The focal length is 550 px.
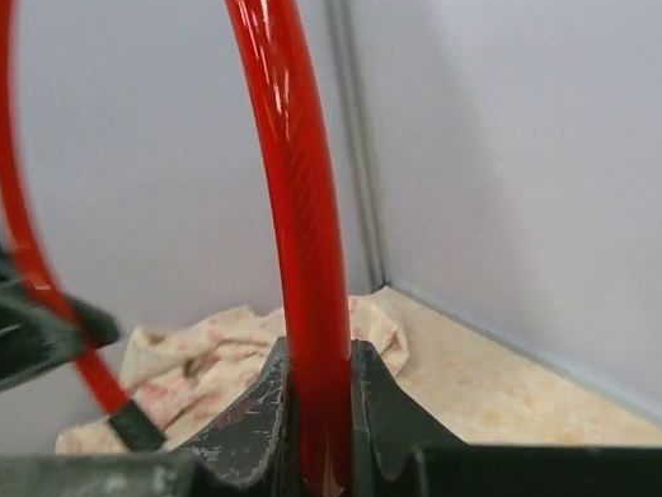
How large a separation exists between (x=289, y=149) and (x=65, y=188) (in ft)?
2.109

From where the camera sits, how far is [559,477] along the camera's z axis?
0.032 meters

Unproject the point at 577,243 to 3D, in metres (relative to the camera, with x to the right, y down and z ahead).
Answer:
(0.293, -0.006, 0.641)

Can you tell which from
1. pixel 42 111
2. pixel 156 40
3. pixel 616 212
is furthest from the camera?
pixel 156 40

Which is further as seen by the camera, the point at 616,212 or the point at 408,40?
the point at 408,40

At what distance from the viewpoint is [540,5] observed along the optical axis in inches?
22.41

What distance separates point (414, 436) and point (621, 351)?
26.18 inches

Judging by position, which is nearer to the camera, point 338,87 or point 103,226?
point 103,226

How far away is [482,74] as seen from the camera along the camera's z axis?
2.173 ft

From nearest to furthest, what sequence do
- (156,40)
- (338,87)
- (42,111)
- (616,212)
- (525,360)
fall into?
(616,212), (42,111), (156,40), (525,360), (338,87)

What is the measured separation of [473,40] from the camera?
653 mm

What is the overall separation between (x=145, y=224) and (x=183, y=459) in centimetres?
73.6

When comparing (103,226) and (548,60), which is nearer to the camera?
(548,60)

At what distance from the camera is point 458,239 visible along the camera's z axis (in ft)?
2.647

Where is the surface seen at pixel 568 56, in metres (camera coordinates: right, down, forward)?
(0.247, -0.198, 0.567)

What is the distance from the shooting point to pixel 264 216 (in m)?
0.834

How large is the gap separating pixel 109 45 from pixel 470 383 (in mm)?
604

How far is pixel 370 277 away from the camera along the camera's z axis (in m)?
0.992

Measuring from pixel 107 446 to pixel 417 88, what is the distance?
614mm

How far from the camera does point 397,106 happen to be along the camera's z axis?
0.805 m

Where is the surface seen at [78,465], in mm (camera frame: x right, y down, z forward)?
(-15, 13, 33)

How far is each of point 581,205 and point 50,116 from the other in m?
0.608

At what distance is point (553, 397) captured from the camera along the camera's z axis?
66.7cm
